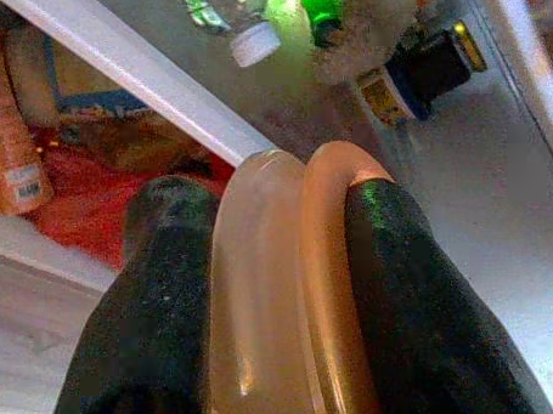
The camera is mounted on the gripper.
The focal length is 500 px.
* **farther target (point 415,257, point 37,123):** Point 37,123
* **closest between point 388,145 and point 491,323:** Point 491,323
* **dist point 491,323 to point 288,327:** 2.7 cm
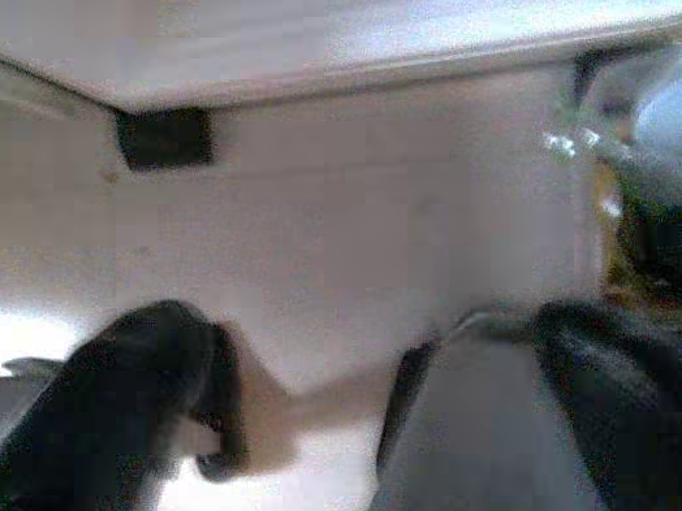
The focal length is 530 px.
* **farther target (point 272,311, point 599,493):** Point 272,311
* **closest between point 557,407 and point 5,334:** Point 557,407
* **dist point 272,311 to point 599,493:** 59.2 cm
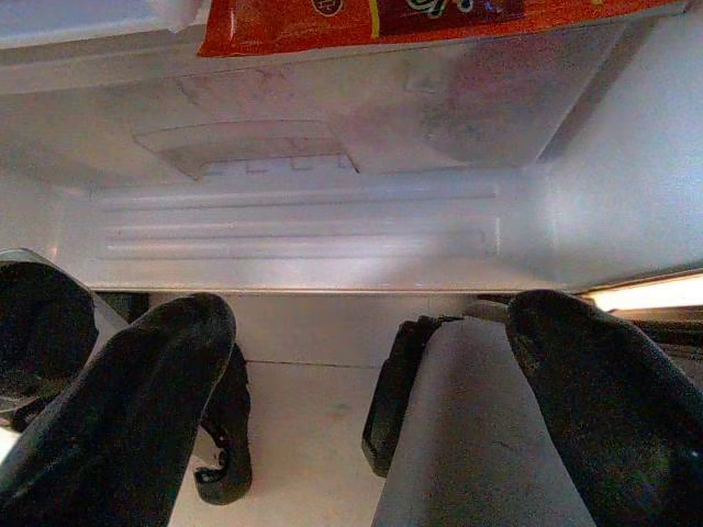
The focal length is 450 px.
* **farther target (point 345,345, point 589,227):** Point 345,345
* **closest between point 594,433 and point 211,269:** Point 594,433
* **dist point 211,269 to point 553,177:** 36.4 cm
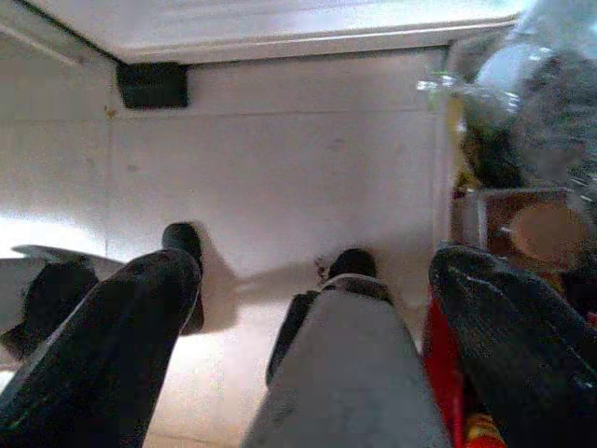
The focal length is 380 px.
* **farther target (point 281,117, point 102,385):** Point 281,117
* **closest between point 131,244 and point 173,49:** Point 173,49
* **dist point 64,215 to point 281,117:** 46.0 cm
